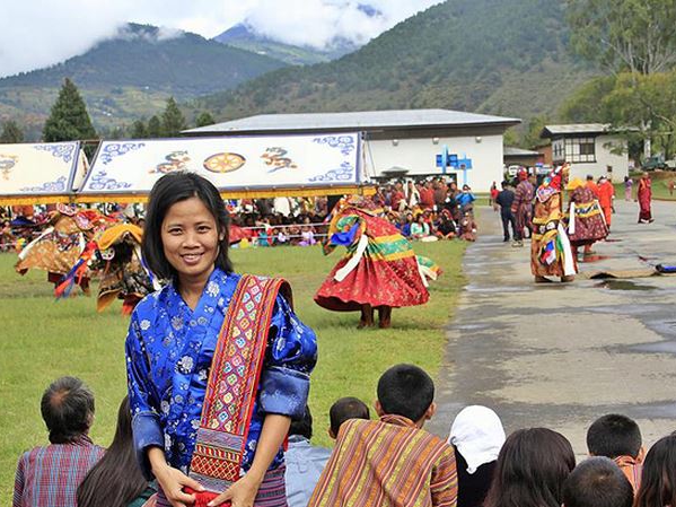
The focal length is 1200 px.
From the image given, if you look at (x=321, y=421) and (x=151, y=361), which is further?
(x=321, y=421)

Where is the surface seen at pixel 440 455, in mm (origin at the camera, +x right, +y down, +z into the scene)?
(391, 769, 4559)

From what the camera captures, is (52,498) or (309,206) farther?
(309,206)

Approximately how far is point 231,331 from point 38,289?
19.4m

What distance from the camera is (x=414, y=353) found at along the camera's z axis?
11681mm

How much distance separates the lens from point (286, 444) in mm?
3506

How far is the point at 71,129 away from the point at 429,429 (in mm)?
69575

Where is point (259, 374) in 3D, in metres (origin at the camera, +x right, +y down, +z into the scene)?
(-0.22, 0.34, 3.34)

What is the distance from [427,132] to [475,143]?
3.11 m

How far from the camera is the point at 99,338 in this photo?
13.7 metres

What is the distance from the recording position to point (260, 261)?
85.8 ft

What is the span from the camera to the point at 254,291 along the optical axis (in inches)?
133

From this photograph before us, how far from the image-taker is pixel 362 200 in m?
13.9

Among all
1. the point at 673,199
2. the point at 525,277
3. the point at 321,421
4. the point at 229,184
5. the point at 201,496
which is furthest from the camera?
the point at 673,199

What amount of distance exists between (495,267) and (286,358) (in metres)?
19.6

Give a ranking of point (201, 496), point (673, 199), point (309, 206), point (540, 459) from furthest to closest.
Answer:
point (673, 199), point (309, 206), point (540, 459), point (201, 496)

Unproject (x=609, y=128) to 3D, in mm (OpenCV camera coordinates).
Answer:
(17365, -7998, 76470)

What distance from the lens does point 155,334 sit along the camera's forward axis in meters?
3.41

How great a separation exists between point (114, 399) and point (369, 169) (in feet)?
95.5

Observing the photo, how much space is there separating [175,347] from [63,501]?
7.31 feet

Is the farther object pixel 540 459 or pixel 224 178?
pixel 224 178

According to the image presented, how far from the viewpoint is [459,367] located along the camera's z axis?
1103cm

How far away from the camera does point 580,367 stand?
10.7 meters
